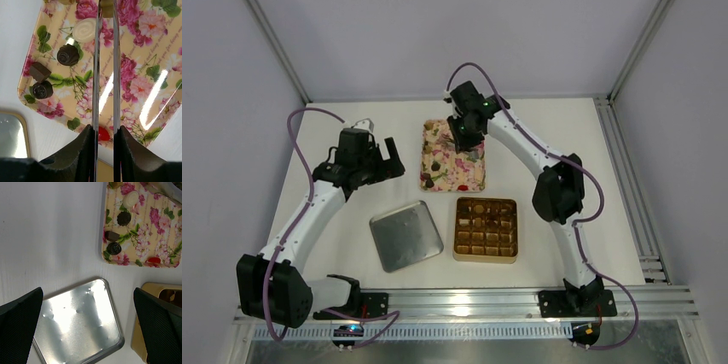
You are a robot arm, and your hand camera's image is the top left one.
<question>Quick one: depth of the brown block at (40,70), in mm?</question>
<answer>237</answer>
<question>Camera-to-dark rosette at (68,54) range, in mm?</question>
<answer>225</answer>
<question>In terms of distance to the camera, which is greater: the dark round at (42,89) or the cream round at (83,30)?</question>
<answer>dark round</answer>
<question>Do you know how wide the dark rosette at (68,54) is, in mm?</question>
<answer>28</answer>
